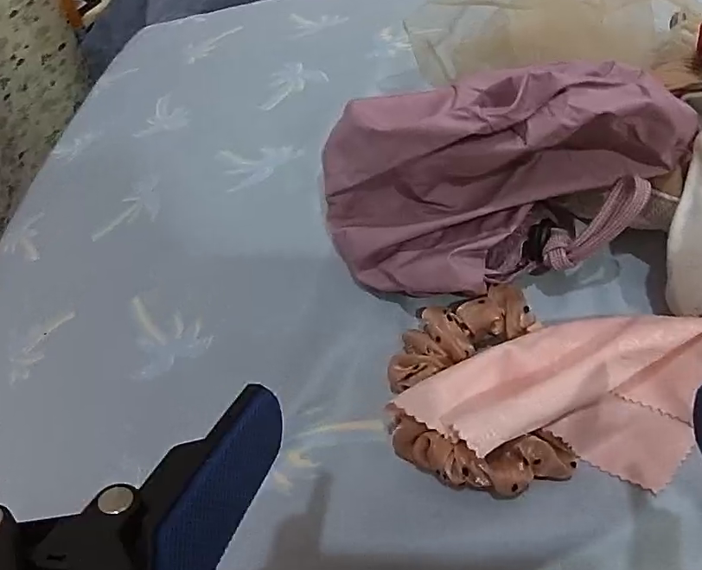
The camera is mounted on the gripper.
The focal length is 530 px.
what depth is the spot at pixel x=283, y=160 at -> That's 27.7 cm.
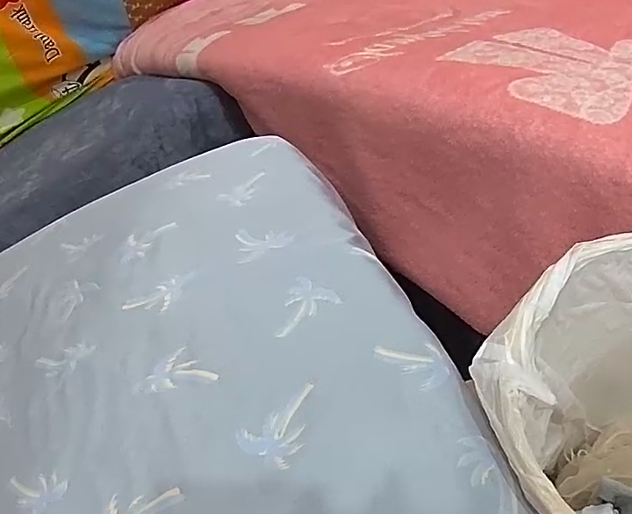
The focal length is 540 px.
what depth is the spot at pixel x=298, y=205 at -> That's 44.0 cm.
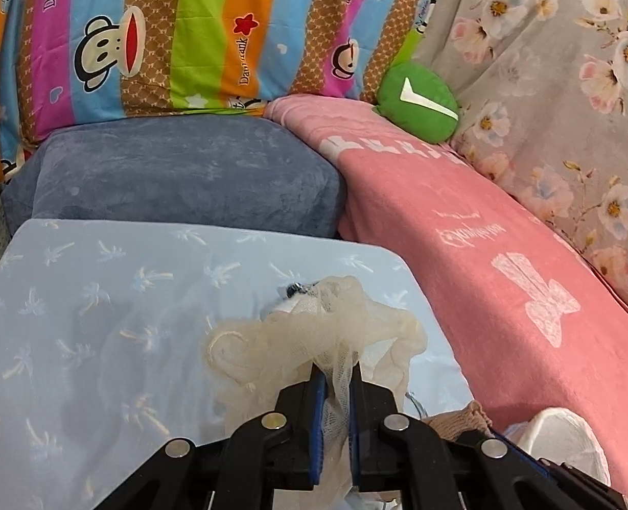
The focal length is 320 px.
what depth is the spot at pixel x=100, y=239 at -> That's 37.6 cm.
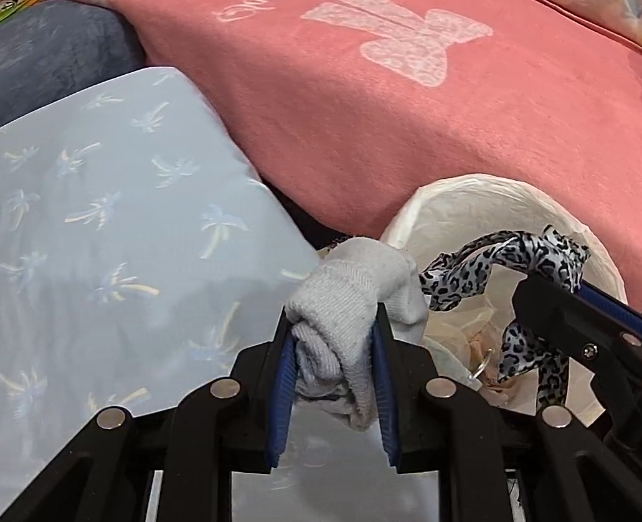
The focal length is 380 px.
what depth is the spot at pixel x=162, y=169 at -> That's 33.1 cm.
